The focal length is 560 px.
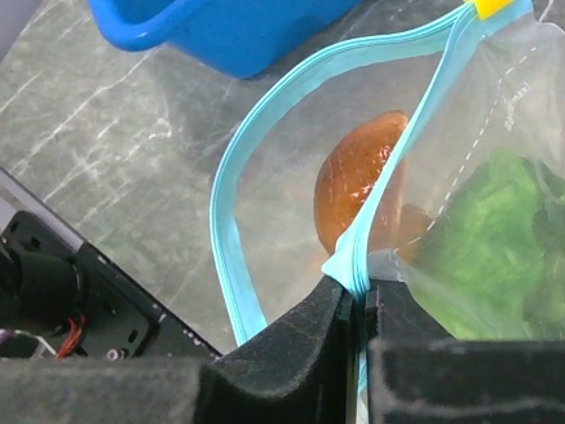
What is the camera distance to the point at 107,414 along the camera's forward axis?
3.4 centimetres

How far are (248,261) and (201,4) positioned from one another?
0.628 feet

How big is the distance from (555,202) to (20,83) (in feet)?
1.978

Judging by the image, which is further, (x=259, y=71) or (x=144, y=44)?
(x=259, y=71)

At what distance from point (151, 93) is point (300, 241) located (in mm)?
216

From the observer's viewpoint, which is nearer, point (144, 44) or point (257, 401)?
point (257, 401)

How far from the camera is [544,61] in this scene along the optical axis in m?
0.174

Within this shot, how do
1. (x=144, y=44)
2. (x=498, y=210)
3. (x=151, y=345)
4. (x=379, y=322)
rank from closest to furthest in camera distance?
(x=379, y=322), (x=498, y=210), (x=144, y=44), (x=151, y=345)

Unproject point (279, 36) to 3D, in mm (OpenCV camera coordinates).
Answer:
(-1, -138, 448)

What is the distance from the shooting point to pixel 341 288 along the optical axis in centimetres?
11.5

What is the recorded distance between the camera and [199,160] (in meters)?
0.498

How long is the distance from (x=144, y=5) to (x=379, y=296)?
390 millimetres

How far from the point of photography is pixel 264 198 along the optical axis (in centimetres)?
45.7

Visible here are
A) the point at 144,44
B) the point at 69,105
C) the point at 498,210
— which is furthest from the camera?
the point at 69,105

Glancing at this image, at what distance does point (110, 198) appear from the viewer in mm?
535

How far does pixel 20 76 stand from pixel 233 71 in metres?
0.290

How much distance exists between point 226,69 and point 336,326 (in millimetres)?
401

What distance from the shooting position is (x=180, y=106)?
1.718ft

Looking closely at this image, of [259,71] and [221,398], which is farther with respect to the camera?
[259,71]

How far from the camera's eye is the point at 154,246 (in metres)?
0.496

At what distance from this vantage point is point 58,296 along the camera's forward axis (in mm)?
478

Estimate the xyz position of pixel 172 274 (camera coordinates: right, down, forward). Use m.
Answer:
(-0.086, 0.051, 0.480)

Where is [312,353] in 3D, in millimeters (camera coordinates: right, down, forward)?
(5, 20, 82)
